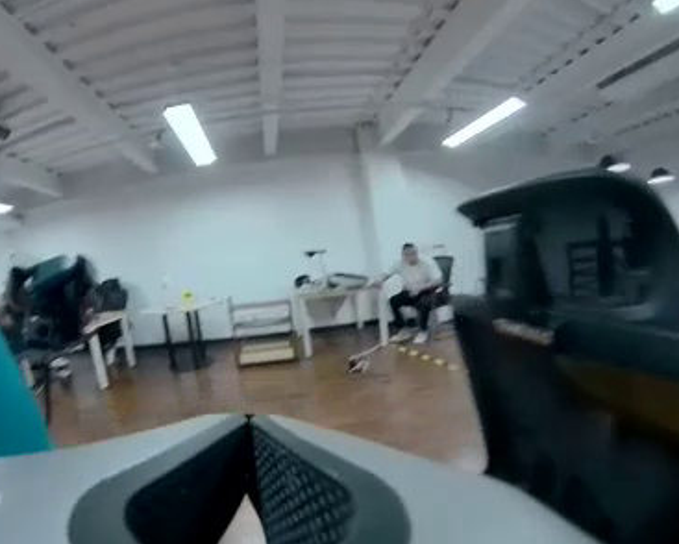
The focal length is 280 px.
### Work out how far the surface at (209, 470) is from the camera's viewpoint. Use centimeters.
I'd say 7.1 centimeters.

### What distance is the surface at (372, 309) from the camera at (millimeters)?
It's roughly 4390 millimeters from the lens.

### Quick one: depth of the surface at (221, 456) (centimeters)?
About 7.7 centimeters from the camera.

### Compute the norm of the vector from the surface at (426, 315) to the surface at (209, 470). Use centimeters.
Close to 390.5 centimeters.

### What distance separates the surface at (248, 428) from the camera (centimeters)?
Somewhere near 9.1 centimeters.

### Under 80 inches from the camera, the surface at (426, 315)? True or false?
false

